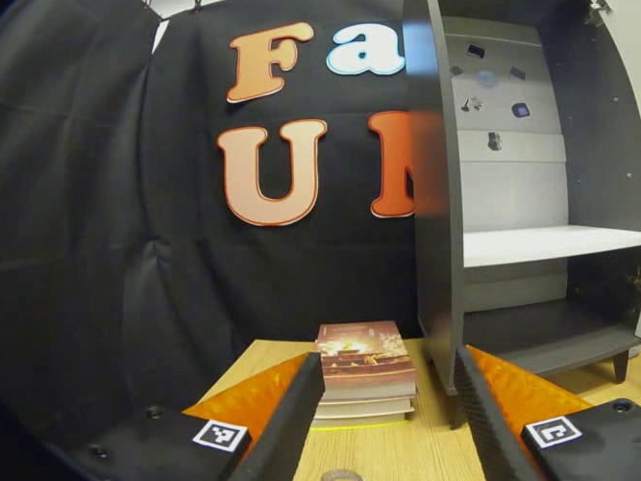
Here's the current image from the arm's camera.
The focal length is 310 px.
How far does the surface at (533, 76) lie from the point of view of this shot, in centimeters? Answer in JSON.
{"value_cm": 49.5}
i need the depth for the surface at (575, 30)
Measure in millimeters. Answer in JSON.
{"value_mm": 323}
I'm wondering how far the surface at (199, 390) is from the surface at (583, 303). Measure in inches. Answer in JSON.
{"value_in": 44.7}
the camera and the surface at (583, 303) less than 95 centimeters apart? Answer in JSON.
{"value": true}
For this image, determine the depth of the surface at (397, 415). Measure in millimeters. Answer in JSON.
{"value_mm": 451}
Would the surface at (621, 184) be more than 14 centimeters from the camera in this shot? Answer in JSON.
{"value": true}
